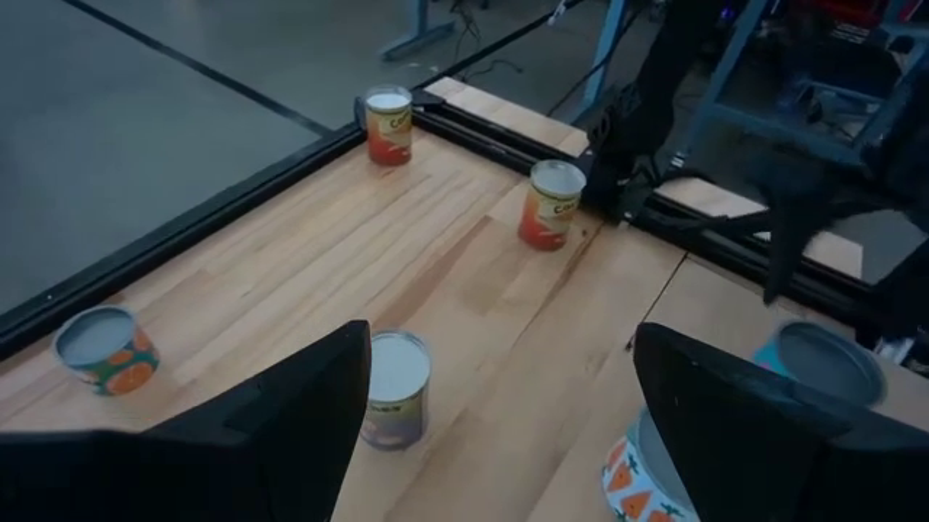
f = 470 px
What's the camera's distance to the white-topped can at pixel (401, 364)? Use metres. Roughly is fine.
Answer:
~0.39 metres
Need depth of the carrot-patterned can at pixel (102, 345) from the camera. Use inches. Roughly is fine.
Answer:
~16 inches
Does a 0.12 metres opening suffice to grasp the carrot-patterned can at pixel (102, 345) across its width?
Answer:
yes
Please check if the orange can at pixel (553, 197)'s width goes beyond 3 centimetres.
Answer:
yes
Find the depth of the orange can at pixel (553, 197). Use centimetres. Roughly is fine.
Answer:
~57 centimetres
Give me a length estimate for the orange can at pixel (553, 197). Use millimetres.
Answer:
~116 millimetres
